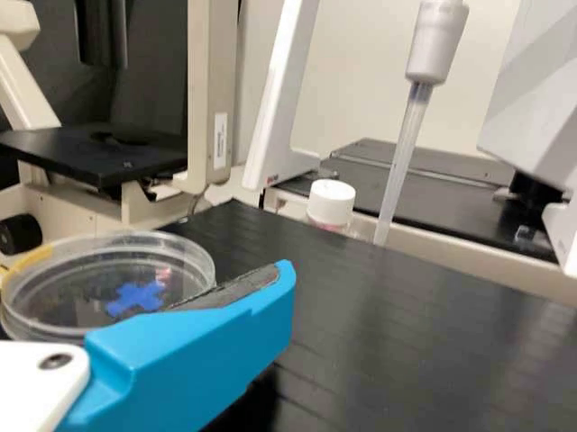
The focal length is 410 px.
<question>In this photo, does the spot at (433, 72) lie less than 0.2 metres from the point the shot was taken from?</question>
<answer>Nope</answer>
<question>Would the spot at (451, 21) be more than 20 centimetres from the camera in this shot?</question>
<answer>Yep</answer>
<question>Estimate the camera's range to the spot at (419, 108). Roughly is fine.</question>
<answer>About 34 centimetres from the camera.</answer>
